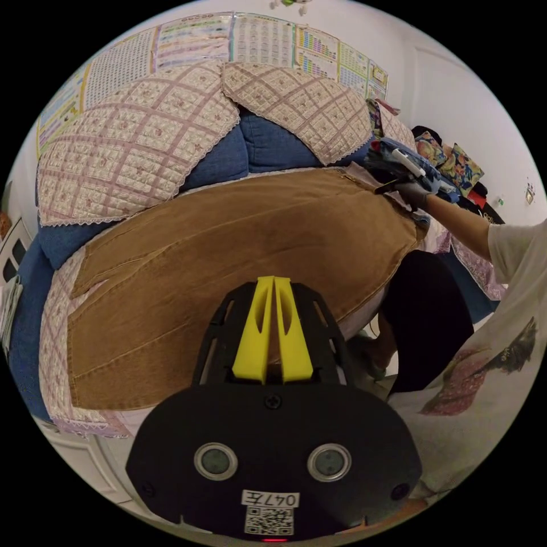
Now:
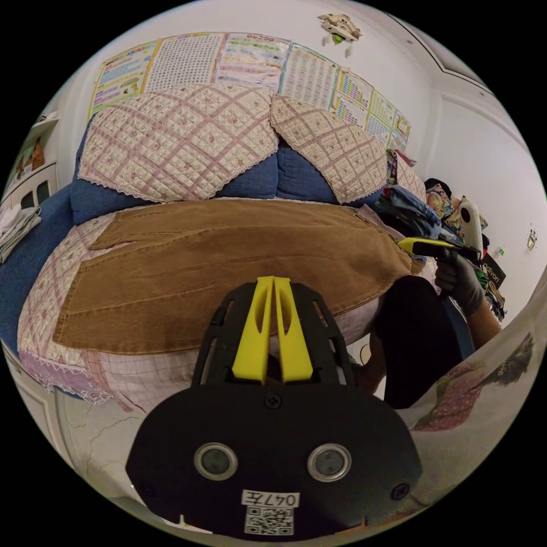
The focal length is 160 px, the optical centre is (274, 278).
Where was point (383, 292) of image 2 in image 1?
[390, 277]
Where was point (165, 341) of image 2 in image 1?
[160, 393]
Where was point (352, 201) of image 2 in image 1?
[338, 160]
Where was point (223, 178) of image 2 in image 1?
[182, 171]
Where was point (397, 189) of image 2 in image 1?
[386, 142]
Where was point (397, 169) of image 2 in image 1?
[381, 119]
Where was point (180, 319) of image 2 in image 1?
[167, 368]
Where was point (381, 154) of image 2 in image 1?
[361, 104]
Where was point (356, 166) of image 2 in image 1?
[335, 121]
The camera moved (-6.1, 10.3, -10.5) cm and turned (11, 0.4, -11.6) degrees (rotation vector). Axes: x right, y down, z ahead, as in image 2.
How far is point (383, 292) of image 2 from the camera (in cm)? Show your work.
In image 1: (390, 277)
Lens distortion: too large to triangulate
Depth ~ 53.3 cm
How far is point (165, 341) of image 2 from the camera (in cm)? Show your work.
In image 1: (160, 393)
Lens distortion: too large to triangulate
Depth ~ 30.5 cm
